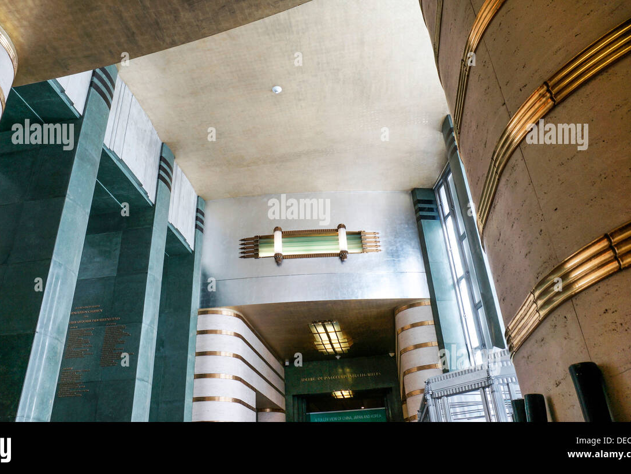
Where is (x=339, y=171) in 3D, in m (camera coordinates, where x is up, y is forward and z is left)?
(1.63, 11.45, -0.60)

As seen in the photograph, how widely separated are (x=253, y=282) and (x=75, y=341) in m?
4.13

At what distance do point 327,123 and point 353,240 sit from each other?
324 centimetres

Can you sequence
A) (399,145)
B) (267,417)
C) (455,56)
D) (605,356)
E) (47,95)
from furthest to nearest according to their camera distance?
(267,417)
(399,145)
(47,95)
(455,56)
(605,356)

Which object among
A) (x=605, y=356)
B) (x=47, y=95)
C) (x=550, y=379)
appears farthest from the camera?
(x=47, y=95)

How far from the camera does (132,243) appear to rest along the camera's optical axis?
351 inches

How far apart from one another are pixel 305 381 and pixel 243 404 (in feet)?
13.8

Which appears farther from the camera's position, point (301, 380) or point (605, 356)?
point (301, 380)

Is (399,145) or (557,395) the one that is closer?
(557,395)

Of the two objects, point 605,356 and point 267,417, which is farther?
point 267,417

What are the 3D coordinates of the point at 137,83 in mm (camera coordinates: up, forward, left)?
(2931, 8568, 3415)

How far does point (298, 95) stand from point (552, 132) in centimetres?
741

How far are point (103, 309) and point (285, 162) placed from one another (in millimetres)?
5204

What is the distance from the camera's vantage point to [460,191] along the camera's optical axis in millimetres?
9847

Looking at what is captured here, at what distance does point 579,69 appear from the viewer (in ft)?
7.03

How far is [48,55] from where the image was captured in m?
4.84

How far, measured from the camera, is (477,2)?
2822mm

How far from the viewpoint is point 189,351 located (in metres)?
10.1

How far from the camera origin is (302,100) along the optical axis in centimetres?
924

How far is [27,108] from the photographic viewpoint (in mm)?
6430

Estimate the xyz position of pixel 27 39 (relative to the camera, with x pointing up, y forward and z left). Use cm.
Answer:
(206, 465, 301)

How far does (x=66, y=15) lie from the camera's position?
14.4ft

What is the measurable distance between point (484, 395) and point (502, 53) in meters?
4.22
